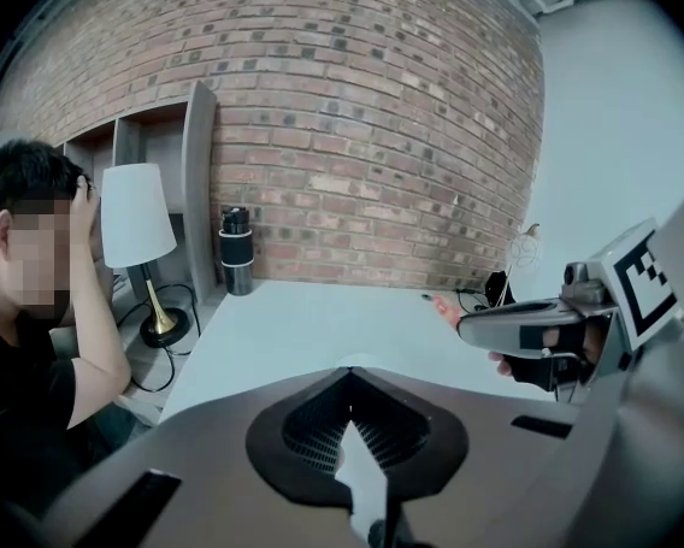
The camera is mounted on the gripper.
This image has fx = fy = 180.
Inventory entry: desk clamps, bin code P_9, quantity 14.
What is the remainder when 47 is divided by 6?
The remainder is 5.

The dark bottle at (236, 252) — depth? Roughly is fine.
Roughly 443 millimeters.

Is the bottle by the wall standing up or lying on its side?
The bottle is standing up.

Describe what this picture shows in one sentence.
A wide-angle view from a gripper shows a table against a brick wall, with a lamp, a bottle and shelving on the left, a person sitting with a hand to their head, and another gripper device on the right.

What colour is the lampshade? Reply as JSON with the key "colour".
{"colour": "white"}

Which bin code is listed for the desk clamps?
The bin code listed for the desk clamps is P_9.

